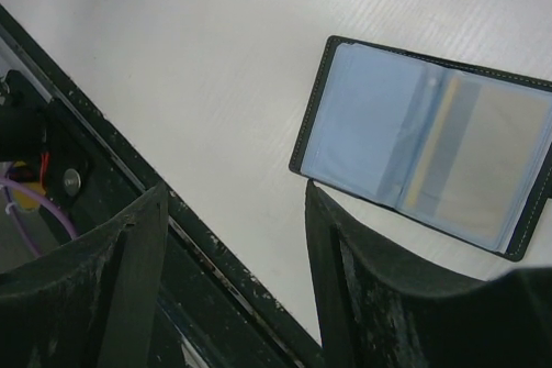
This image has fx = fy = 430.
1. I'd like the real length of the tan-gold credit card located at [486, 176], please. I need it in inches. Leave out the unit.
3.6
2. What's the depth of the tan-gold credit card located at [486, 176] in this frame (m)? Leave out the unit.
0.252
